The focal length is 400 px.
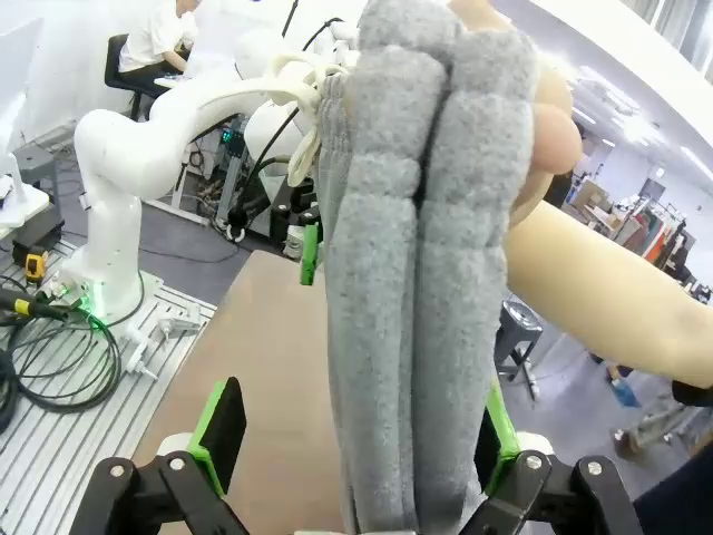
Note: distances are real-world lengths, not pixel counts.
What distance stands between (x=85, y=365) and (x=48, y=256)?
323 millimetres

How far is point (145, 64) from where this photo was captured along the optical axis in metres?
2.103

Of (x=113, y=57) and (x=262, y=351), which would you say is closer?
(x=262, y=351)

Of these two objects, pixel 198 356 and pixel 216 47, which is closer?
pixel 198 356

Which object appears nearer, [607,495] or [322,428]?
[607,495]

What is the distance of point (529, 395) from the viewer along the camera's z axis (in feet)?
7.728

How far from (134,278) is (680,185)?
22.878 ft

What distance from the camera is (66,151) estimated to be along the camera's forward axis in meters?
2.430

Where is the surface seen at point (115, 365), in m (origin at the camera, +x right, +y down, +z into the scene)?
(-0.440, 0.159, 0.634)

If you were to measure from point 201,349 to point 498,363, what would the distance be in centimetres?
201.5

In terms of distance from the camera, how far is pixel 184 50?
2.178 m

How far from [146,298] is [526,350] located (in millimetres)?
2202

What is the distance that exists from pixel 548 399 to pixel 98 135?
271.2 cm

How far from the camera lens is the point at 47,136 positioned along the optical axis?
224.0cm

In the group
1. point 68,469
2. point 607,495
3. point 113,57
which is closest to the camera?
point 607,495

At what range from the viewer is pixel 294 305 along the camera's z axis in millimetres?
781

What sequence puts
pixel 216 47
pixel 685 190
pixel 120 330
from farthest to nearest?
pixel 685 190 → pixel 216 47 → pixel 120 330

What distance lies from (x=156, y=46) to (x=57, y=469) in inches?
96.67

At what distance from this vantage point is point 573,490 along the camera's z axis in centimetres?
8.2

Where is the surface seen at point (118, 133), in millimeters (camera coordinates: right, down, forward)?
(-395, -239, 561)

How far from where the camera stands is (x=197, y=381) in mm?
544

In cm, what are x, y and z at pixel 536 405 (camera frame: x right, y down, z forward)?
(113.2, 80.5, 229.3)

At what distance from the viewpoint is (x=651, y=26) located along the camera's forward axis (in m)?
2.446
